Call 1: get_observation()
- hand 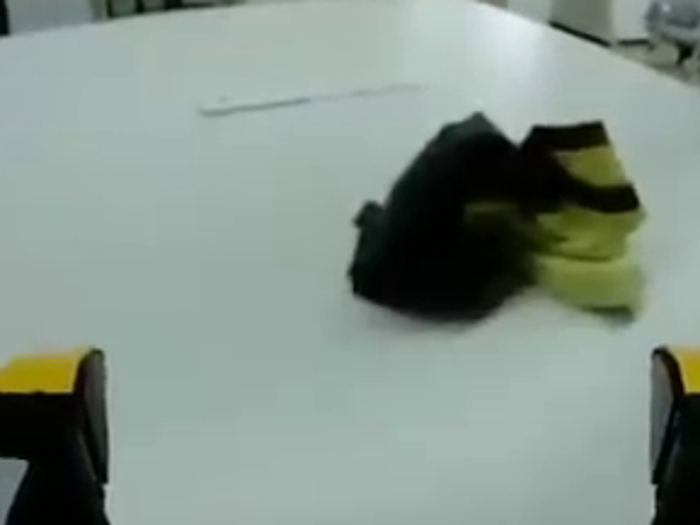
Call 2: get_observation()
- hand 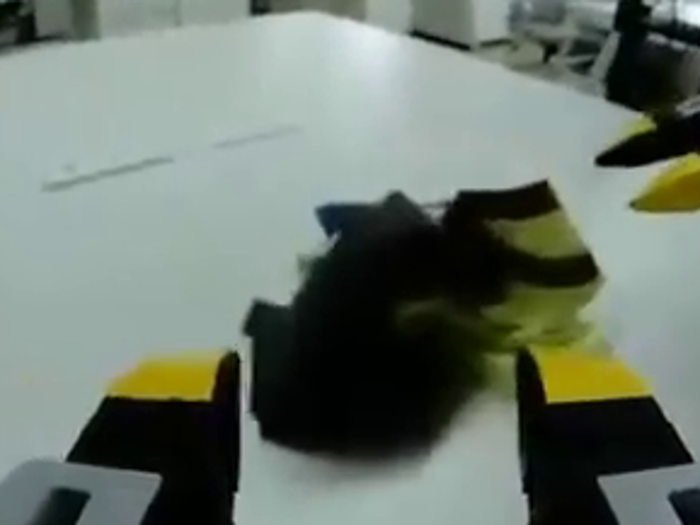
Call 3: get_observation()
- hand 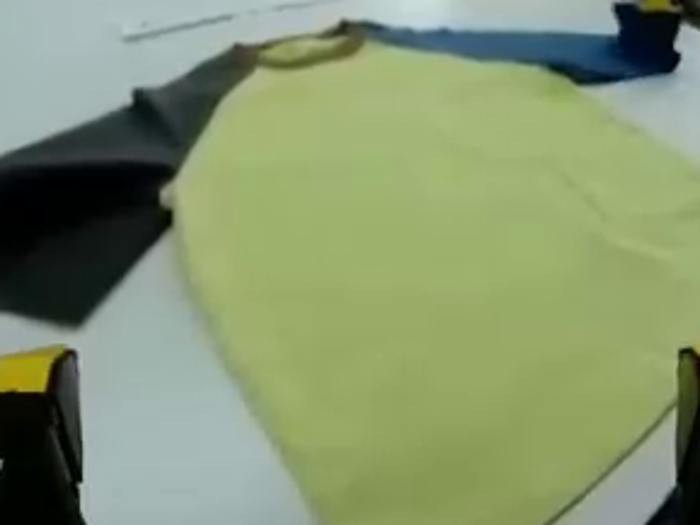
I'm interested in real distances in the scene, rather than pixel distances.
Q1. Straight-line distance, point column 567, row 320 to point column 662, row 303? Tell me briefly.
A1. Best guess: 6.2cm.

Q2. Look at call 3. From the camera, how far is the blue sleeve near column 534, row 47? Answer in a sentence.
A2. I'd say 47.9cm.

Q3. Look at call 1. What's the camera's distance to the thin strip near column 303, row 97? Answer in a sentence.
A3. The depth is 58.7cm.

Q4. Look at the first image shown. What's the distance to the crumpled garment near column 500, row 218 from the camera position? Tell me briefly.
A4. About 33.0cm.

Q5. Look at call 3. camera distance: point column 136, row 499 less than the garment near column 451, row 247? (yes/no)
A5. yes

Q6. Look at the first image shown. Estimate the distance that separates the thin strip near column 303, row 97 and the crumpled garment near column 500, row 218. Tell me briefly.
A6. Best guess: 34.3cm.

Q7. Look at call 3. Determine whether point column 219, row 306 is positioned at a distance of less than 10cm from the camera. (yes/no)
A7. no

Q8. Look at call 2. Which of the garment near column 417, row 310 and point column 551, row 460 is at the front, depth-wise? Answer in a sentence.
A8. Point column 551, row 460 is closest.

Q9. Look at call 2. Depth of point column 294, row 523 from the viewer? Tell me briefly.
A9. Looks like 20.7cm.

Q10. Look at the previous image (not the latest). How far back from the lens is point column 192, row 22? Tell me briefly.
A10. Approximately 215.6cm.

